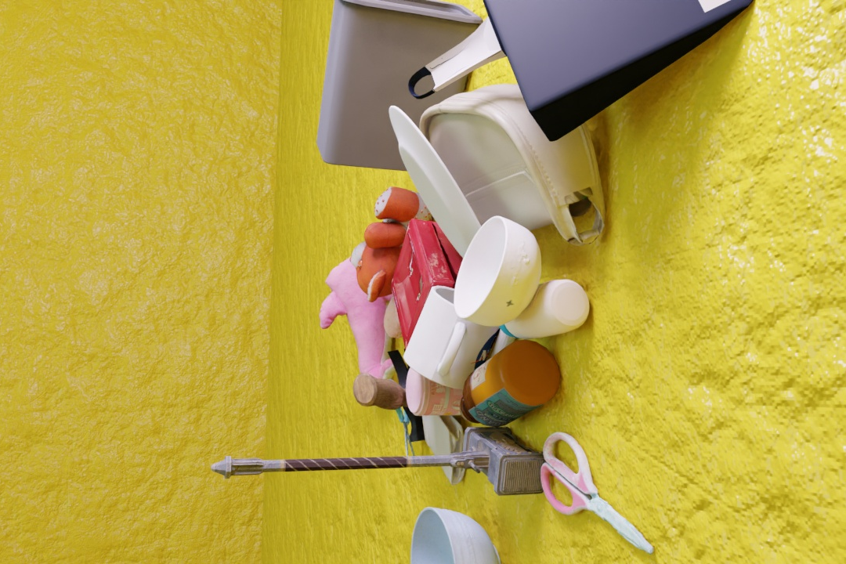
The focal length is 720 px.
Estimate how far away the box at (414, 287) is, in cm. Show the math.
Edge pixels: (438, 227), (405, 344)
True size parallel to the image plane ≈ 16.2 cm
Apparent size = sqrt((438 - 405)^2 + (344 - 227)^2) = 122 px
Distance from the camera = focal length * true size / apparent size = 720 * 16.2 / 122 = 95.6 cm
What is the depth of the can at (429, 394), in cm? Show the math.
Edge pixels: (405, 391), (462, 391)
True size parallel to the image plane ≈ 7.2 cm
Apparent size = 462 - 405 = 57 px
Distance from the camera = focal length * true size / apparent size = 720 * 7.2 / 57 = 90.9 cm
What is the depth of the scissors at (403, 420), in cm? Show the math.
Edge pixels: (397, 386), (413, 454)
True size parallel to the image plane ≈ 10.5 cm
Apparent size = sqrt((413 - 397)^2 + (454 - 386)^2) = 70 px
Distance from the camera = focal length * true size / apparent size = 720 * 10.5 / 70 = 108.0 cm
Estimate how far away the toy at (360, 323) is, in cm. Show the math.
Edge pixels: (347, 259), (384, 377)
True size parallel to the image plane ≈ 21.4 cm
Apparent size = sqrt((384 - 347)^2 + (377 - 259)^2) = 124 px
Distance from the camera = focal length * true size / apparent size = 720 * 21.4 / 124 = 124.3 cm
